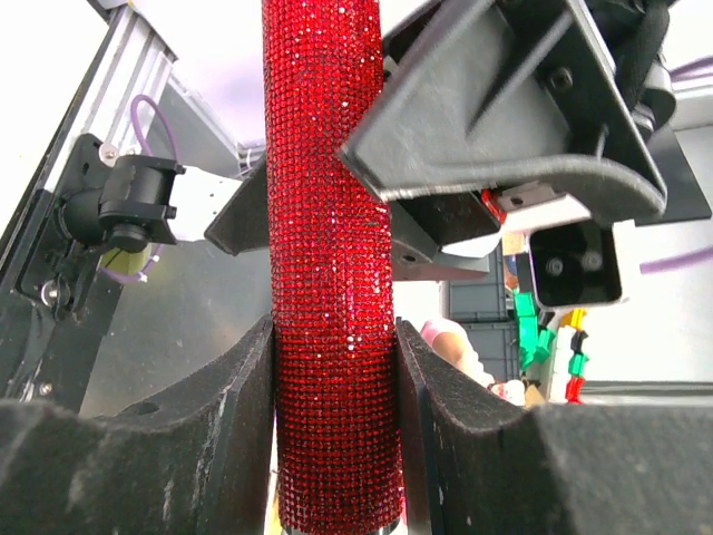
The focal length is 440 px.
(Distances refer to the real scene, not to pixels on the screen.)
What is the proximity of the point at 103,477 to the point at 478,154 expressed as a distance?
4.05 inches

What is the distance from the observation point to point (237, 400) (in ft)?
0.273

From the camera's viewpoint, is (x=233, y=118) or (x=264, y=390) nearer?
(x=264, y=390)

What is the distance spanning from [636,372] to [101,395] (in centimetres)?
256.8

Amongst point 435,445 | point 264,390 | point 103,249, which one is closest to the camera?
point 435,445

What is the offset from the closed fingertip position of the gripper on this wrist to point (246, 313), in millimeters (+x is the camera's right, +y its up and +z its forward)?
(-200, -56, 648)

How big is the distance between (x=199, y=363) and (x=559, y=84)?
25.43 inches

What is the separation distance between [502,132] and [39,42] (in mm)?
548

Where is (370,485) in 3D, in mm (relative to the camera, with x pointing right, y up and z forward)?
(3, -59, 120)

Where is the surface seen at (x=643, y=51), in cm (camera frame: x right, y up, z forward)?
(12.4, 9.7, 18.9)

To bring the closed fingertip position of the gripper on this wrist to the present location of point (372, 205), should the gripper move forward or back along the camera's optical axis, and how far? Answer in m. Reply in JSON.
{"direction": "back", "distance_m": 0.021}

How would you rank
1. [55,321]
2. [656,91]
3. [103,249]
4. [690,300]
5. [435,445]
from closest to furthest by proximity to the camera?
1. [435,445]
2. [656,91]
3. [55,321]
4. [103,249]
5. [690,300]

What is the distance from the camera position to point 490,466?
1.81 inches

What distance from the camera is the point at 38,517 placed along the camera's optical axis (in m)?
0.038

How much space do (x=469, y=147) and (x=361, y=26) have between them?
0.174ft

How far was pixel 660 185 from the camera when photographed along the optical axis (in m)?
0.149

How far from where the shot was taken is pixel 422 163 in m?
0.100

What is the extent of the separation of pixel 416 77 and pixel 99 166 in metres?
0.526

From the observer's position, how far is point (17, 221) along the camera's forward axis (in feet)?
1.400

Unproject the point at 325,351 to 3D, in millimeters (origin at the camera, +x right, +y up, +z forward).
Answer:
(-9, -22, 120)

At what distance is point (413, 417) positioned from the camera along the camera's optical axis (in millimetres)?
83

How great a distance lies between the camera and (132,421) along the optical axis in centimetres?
6.4

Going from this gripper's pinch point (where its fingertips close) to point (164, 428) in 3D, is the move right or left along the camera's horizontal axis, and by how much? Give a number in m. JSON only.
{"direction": "left", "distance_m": 0.018}

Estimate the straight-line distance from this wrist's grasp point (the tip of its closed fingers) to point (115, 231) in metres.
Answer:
0.352

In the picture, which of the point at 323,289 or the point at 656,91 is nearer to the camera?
the point at 323,289

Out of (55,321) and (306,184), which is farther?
(55,321)

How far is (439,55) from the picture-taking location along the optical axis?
0.103 meters
